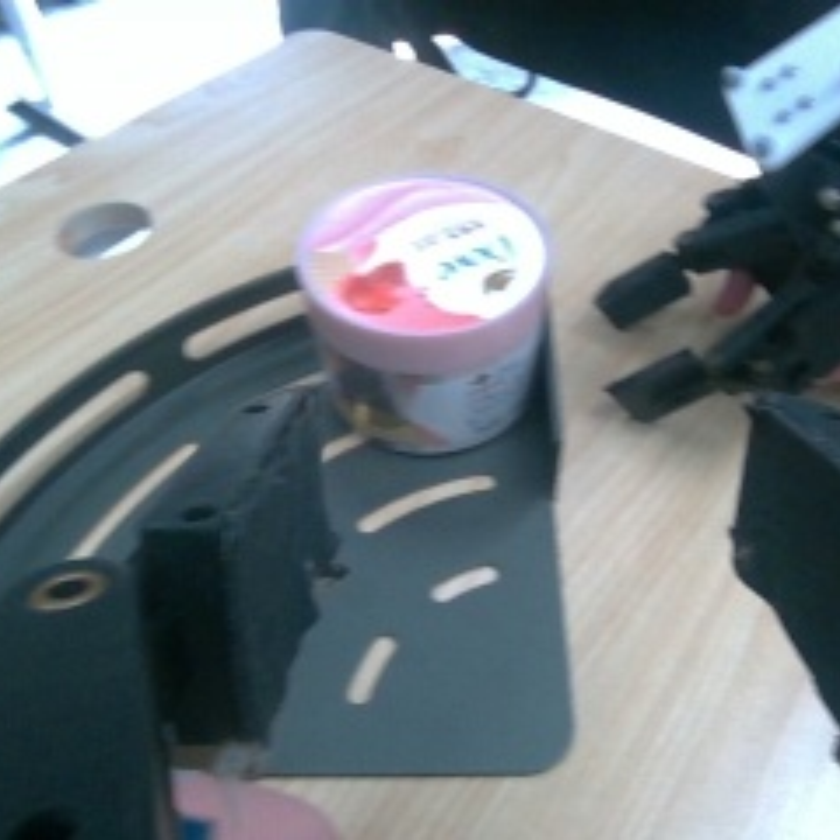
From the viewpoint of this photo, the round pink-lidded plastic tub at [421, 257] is 28.4 centimeters away.
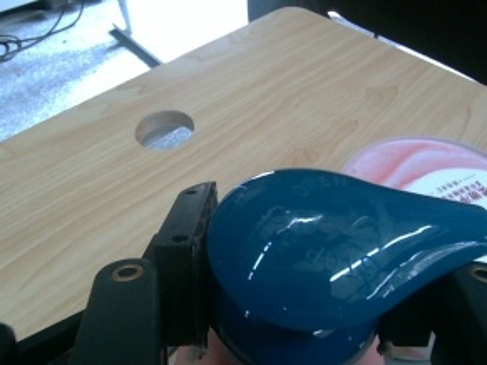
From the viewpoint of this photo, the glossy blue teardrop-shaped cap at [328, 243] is 6.9 centimeters away.
